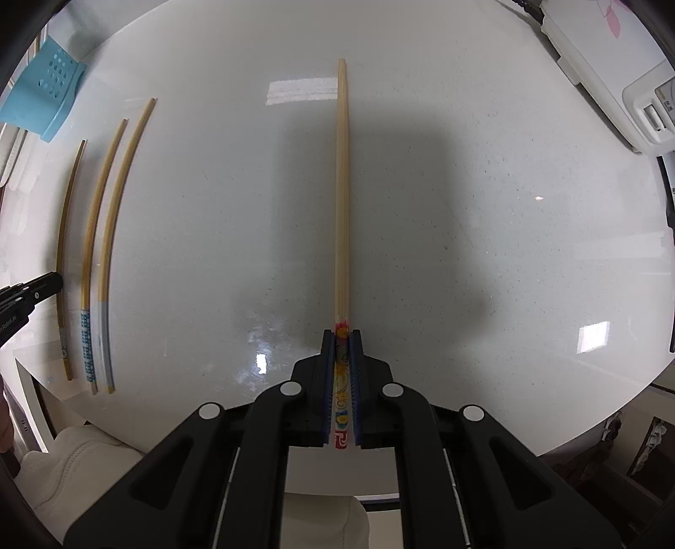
- camera range to the spot at pixel (292, 221): 5.3 in.
- the spot at pixel (415, 368) z-depth: 5.1 in.
- Euclidean distance the pale chopstick at pixel (343, 190) to the spot at pixel (208, 406): 4.5 in.
- distance camera to the pale chopstick at pixel (343, 190): 5.1 in.
- the spot at pixel (503, 318) observed depth: 5.1 in.
- the spot at pixel (415, 368) to the spot at pixel (453, 68) dist: 8.2 in.
- sensor-to-spot at pixel (208, 406) distance: 2.6 in.
- measured depth of the spot at pixel (341, 355): 4.5 in.
